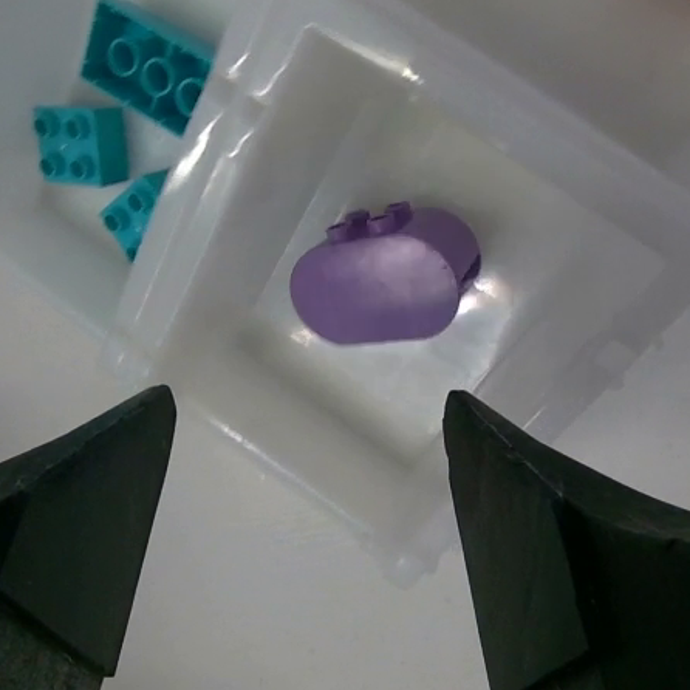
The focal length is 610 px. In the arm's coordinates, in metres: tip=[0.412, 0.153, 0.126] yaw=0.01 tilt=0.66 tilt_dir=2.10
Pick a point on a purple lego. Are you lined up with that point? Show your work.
Purple lego: pixel (385, 277)
Spot straight below the gripper: (387, 321)
Gap right in the picture ≈ -0.001 m
Gap up in the picture ≈ 0.016 m
Picture right, in the arm's axes = (cos(yaw), sin(yaw)) = (cos(0.01), sin(0.01)) = (1.000, 0.010)
Picture up, in the arm's axes = (-sin(yaw), cos(yaw)) = (-0.010, 1.000)
Move = gap right × picture right + gap up × picture up = -0.001 × (1.000, 0.010) + 0.016 × (-0.010, 1.000) = (-0.001, 0.016) m
Goal = tip + move = (0.412, 0.153) + (-0.001, 0.016) = (0.411, 0.169) m
Length of the move = √((-0.001)² + 0.016²) = 0.016 m
Lined up (within 0.02 m)? 0.016 < 0.02, so yes
